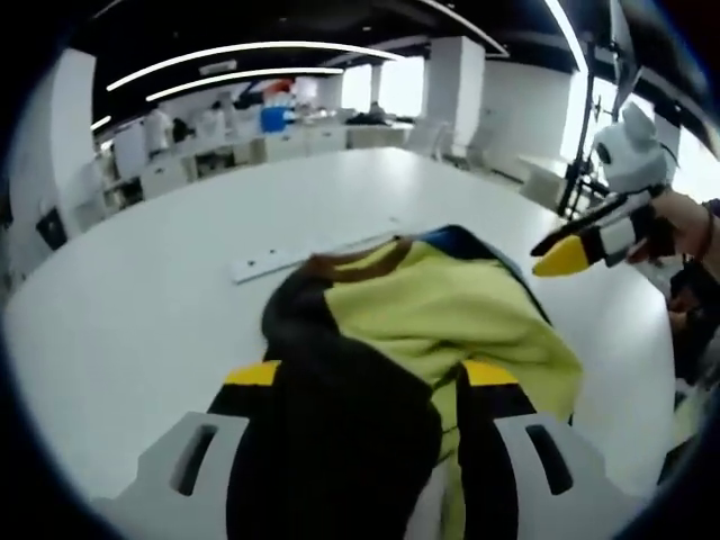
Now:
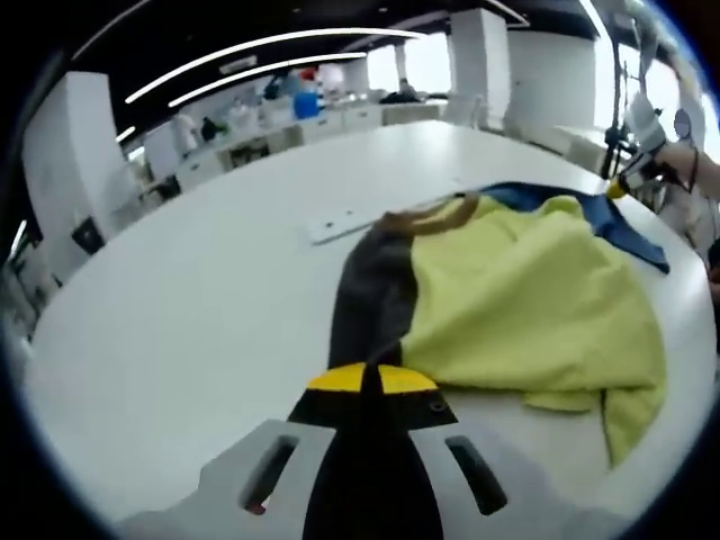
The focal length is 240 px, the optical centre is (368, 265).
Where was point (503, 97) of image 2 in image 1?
[470, 125]
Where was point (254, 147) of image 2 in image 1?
[221, 155]
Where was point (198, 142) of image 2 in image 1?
[168, 142]
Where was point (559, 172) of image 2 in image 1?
[510, 213]
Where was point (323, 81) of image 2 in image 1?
[297, 94]
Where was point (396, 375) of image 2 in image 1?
hidden
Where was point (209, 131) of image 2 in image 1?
[180, 132]
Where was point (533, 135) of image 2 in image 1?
[496, 163]
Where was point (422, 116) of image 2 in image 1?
[385, 140]
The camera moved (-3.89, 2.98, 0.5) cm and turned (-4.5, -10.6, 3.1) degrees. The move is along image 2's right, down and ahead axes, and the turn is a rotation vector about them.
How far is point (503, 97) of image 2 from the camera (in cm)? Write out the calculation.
In image 1: (470, 125)
Lens distortion: too large to triangulate
Estimated depth: about 284.6 cm
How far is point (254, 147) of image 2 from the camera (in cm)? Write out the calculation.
In image 1: (221, 155)
Lens distortion: too large to triangulate
Estimated depth: about 352.4 cm
